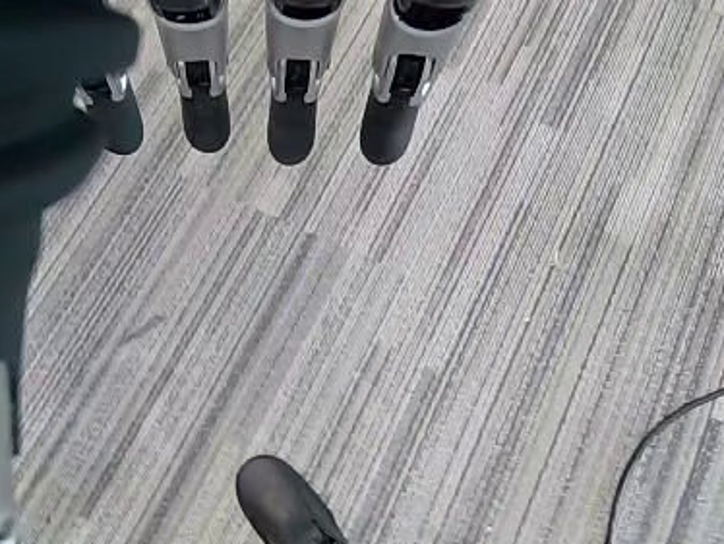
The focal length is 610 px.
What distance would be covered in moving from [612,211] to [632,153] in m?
0.07

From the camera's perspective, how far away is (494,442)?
0.64m

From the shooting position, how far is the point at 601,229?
0.72m

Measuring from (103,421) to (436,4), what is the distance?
606 millimetres

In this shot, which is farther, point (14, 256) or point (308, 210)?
point (308, 210)

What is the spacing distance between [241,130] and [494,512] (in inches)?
19.78

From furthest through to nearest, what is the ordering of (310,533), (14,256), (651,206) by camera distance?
(651,206) → (310,533) → (14,256)

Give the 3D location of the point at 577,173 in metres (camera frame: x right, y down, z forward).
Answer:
(0.231, -0.108, 0.738)

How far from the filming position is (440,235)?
27.73 inches

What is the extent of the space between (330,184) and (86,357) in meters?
0.34

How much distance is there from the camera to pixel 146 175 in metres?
0.72

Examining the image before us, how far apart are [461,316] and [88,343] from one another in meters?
0.41

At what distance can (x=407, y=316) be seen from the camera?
670mm

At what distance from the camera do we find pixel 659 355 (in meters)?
0.68

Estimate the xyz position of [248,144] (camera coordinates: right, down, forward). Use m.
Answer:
(-0.137, -0.155, 0.733)

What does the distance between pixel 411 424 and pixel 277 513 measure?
16.6cm

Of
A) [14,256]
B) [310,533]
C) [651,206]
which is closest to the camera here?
[14,256]

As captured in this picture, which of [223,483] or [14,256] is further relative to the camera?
[223,483]

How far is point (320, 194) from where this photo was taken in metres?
0.71

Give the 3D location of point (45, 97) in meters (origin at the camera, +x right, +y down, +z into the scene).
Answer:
(-0.025, -0.014, 0.045)

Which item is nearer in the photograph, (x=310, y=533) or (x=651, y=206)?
(x=310, y=533)

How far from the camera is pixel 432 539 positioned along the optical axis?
1.970 ft

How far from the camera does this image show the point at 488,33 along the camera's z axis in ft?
2.62
